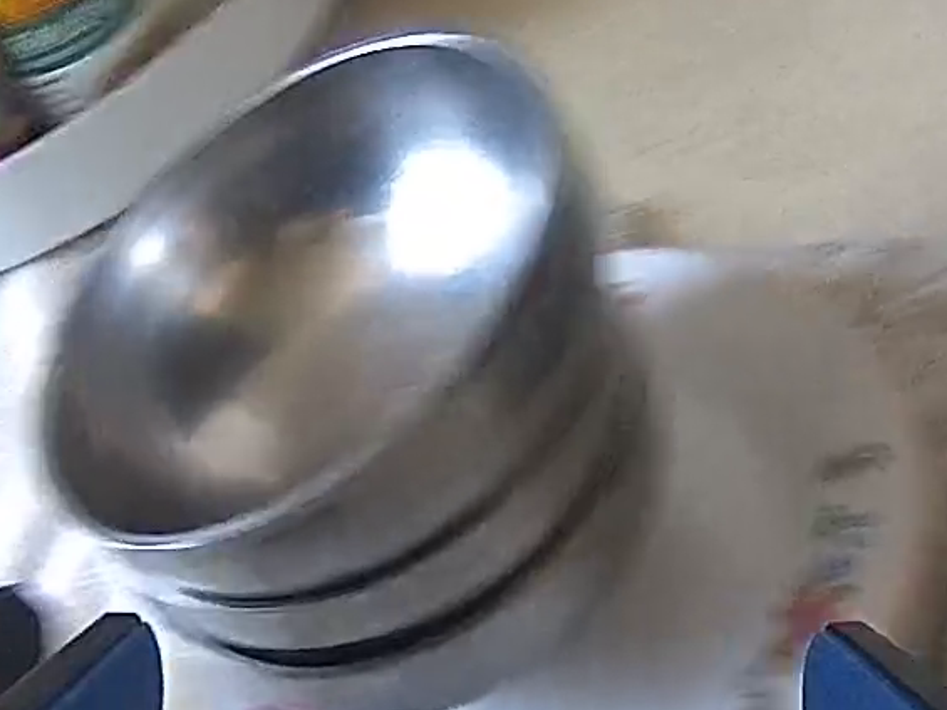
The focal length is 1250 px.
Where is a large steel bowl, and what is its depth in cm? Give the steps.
Pixel: (336, 324)
Opposite edges: (81, 523), (569, 151)
Apparent size = √((569 − 81)² + (523 − 151)²) = 614 px
Real size ≈ 10.5 cm
Depth = focal length × real size ÷ apparent size = 1250 × 10.5 ÷ 614 = 21.4 cm
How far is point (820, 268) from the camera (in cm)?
35.1
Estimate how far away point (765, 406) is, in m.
0.277
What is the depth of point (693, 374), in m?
0.292
